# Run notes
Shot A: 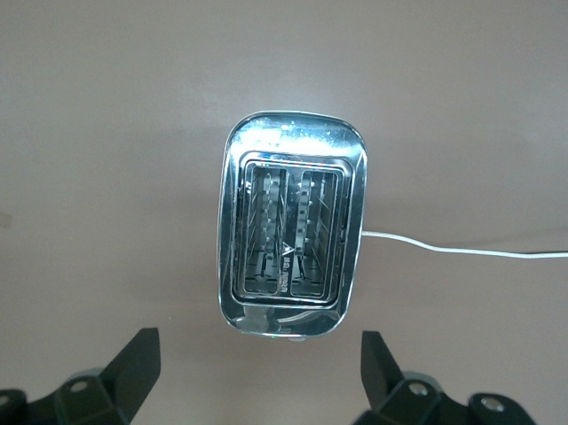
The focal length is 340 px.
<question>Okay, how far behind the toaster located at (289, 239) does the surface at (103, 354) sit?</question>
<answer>~20.8 cm</answer>
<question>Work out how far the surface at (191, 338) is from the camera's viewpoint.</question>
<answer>~58.2 cm</answer>
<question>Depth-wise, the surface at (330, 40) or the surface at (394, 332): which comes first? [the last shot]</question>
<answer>The surface at (330, 40)</answer>
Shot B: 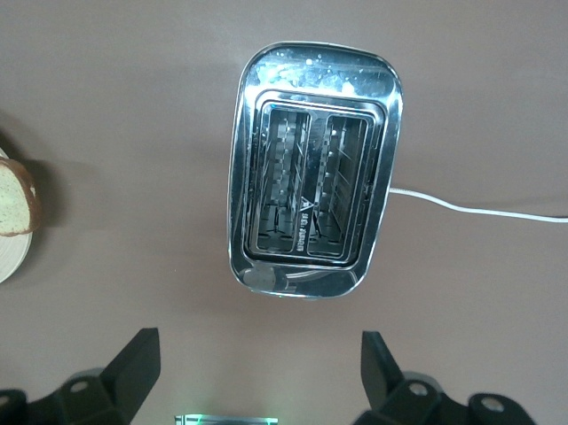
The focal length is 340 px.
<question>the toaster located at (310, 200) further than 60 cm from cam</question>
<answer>No</answer>
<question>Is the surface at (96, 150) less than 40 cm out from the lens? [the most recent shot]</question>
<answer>No</answer>
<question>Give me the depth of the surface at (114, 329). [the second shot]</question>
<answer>~58.7 cm</answer>
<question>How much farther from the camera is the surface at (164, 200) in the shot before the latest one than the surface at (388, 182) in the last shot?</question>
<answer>20.4 cm</answer>
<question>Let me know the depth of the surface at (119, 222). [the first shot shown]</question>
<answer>~54.2 cm</answer>
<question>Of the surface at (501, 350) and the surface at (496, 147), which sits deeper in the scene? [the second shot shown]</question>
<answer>The surface at (501, 350)</answer>
